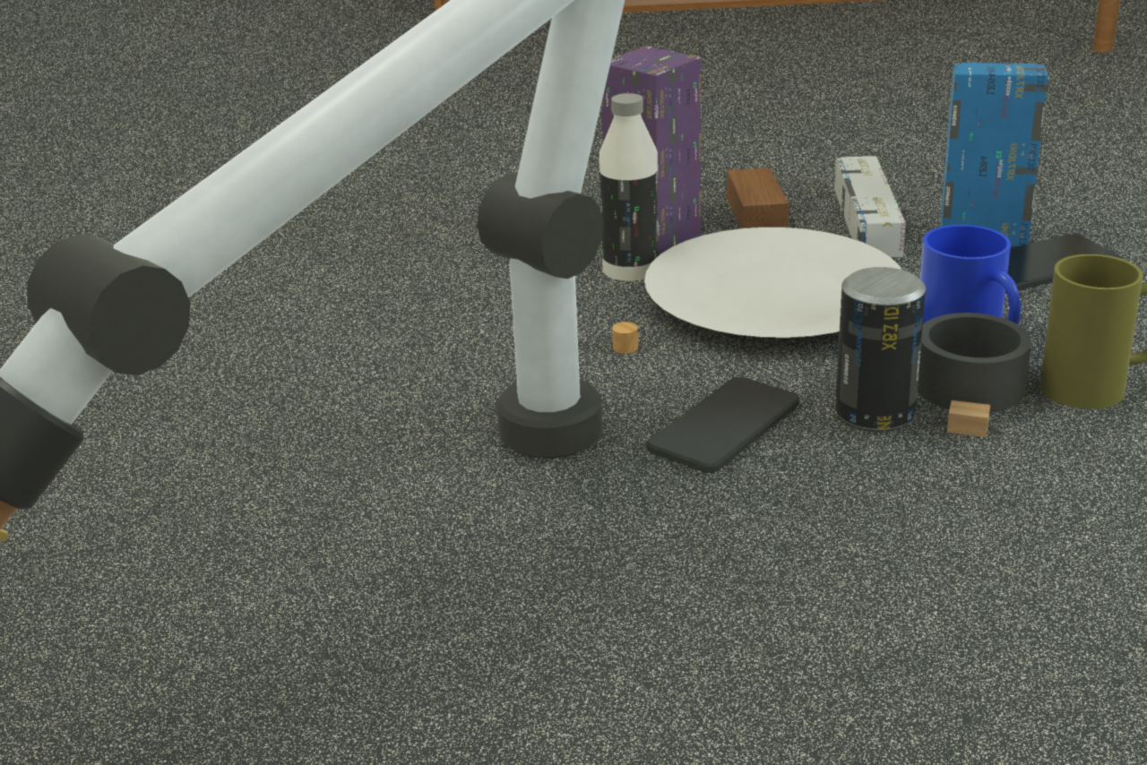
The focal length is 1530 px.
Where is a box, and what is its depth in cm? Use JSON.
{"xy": [994, 147], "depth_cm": 151.3}
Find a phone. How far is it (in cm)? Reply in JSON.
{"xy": [723, 424], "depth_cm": 125.7}
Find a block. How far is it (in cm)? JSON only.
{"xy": [756, 199], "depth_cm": 161.5}
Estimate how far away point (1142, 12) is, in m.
2.294
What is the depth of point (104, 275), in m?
0.868
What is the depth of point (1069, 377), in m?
1.266
